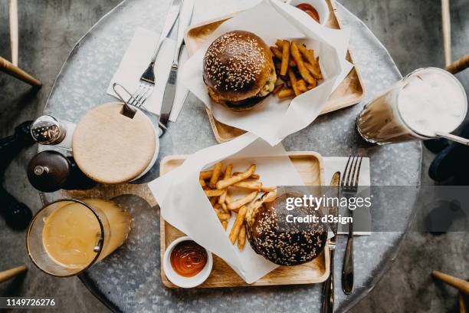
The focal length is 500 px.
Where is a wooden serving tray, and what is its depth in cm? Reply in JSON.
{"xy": [274, 276], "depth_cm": 70.8}
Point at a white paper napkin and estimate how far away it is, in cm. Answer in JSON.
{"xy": [141, 64], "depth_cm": 74.7}
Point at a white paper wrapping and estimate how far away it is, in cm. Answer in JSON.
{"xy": [199, 208], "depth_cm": 67.5}
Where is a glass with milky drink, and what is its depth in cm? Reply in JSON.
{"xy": [414, 108], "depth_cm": 66.3}
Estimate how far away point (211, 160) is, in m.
0.692
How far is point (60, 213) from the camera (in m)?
0.661
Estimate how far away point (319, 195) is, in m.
0.722
